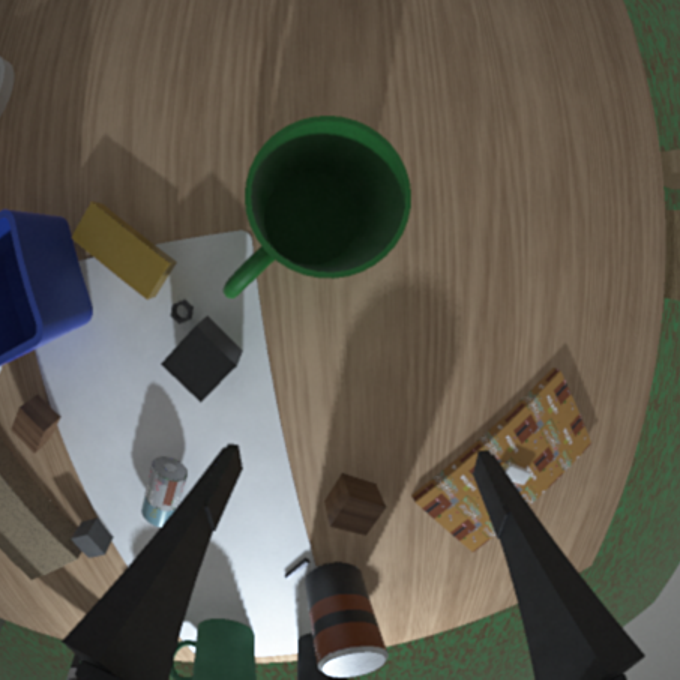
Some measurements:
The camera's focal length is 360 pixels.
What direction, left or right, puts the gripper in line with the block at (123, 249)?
Going by the photo, left.
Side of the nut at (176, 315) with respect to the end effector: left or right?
Looks like left.
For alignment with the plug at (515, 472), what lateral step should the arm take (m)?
From here, 0.164 m right.
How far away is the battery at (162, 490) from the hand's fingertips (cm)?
It's 20.2 cm.
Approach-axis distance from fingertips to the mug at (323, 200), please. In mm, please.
The mug at (323, 200): 146 mm.
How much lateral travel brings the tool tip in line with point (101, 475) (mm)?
252 mm left to line up with point (101, 475).
